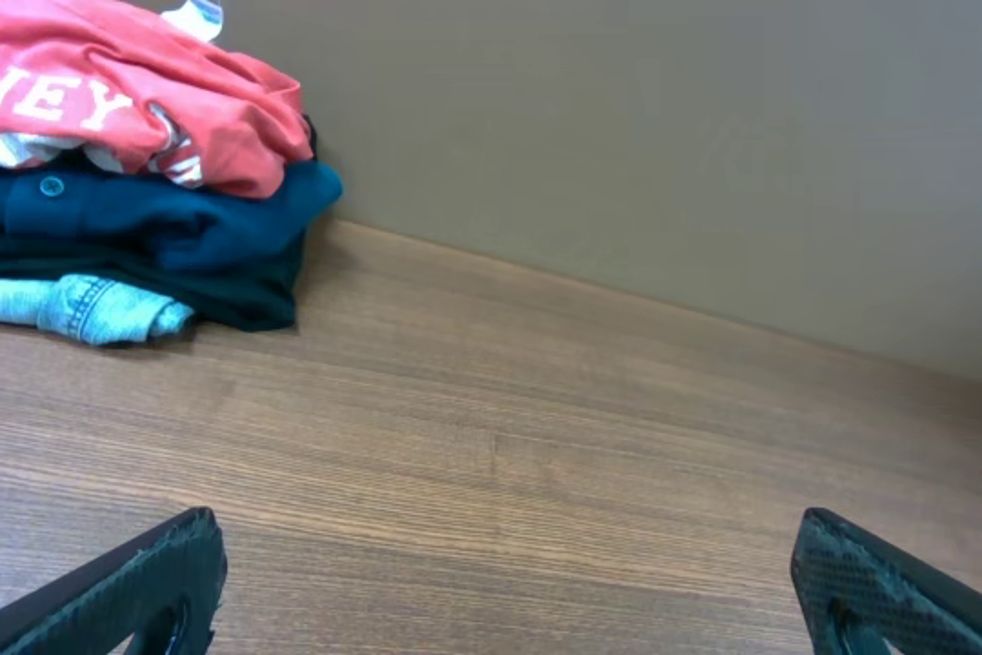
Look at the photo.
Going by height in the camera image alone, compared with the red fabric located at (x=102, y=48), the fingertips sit lower.
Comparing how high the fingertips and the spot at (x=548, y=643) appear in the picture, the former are higher.
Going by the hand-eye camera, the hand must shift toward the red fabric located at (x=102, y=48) up.
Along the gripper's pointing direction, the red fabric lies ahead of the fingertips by 31.6 cm.
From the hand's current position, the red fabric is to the left.
